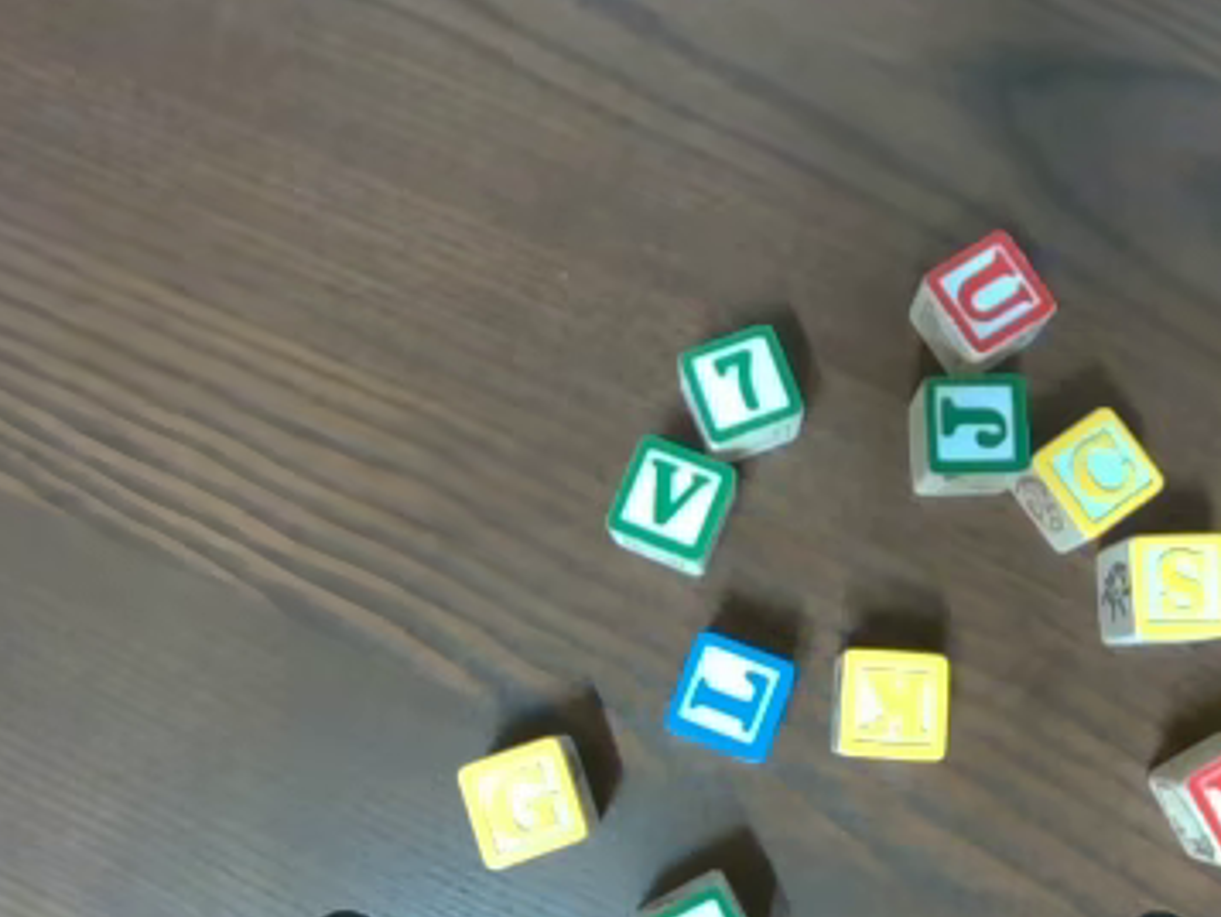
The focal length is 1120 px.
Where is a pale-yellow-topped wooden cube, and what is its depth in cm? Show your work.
Pixel: (1161, 569)
Edges: (1164, 534), (1170, 640)
Span in pixels = √((1170 - 1164)² + (640 - 534)²) = 106 px
Real span ≈ 3.1 cm
Distance = focal length × real span / span in pixels = 1120 × 3.1 / 106 = 32.8 cm
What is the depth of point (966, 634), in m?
0.348
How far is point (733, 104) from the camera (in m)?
0.369
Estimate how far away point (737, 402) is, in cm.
32.6
